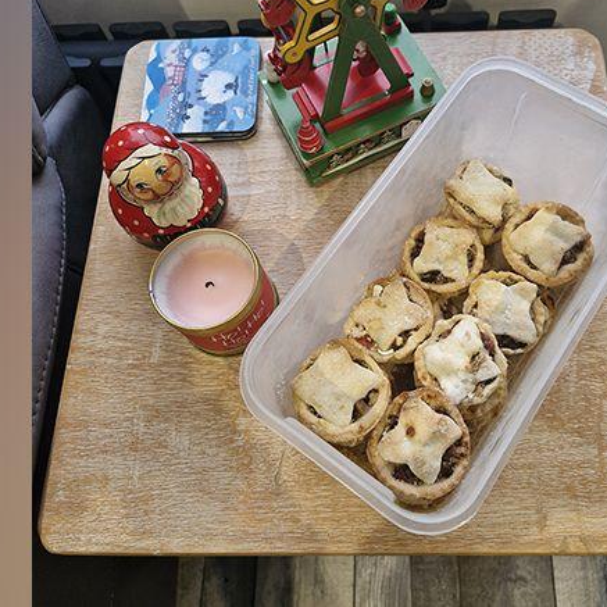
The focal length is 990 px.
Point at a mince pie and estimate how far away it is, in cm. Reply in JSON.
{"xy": [420, 447], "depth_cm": 53.1}
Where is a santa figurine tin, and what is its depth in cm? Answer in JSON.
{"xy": [160, 184], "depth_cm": 57.6}
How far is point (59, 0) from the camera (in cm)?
91.8
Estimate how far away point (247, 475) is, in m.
0.573
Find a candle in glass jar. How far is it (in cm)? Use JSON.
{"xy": [211, 290], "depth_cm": 58.1}
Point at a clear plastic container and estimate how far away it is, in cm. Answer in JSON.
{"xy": [410, 195], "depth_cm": 63.8}
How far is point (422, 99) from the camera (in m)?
0.652
